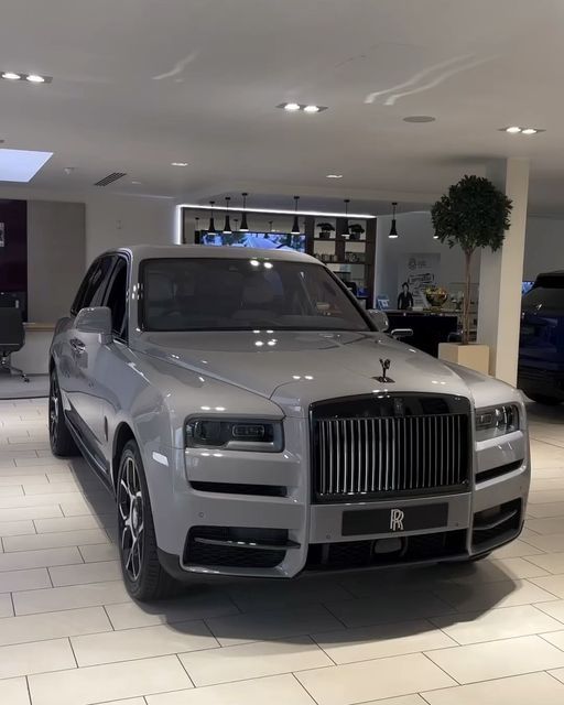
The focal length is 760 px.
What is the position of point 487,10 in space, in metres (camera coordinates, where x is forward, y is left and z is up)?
(3.63, -0.98, 1.63)

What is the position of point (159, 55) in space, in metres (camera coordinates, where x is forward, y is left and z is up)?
(4.49, 0.73, 1.75)

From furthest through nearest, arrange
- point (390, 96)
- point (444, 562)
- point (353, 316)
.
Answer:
point (390, 96) → point (353, 316) → point (444, 562)

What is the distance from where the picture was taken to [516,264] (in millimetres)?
8375

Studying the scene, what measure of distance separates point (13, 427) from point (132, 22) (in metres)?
4.03

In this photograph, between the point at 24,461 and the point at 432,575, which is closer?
the point at 432,575

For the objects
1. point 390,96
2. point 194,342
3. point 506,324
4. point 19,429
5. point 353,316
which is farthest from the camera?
point 506,324

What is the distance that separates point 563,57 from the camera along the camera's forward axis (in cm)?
441

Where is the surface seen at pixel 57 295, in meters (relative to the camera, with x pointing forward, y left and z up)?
(12.84, 3.78, 0.96)

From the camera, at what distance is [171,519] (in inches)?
107

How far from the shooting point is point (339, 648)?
2.80m

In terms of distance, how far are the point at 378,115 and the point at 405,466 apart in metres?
3.96

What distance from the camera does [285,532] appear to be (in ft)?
8.87

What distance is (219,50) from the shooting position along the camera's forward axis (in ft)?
14.4

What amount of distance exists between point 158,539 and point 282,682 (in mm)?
674

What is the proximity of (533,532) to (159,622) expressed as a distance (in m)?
2.28

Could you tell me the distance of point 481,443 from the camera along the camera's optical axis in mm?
3020

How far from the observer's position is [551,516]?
4.58 metres

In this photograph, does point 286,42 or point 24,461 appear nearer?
point 286,42

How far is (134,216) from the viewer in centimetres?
1348

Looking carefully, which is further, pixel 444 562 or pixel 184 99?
pixel 184 99

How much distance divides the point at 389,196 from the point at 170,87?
6944 mm

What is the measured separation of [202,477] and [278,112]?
4137 mm
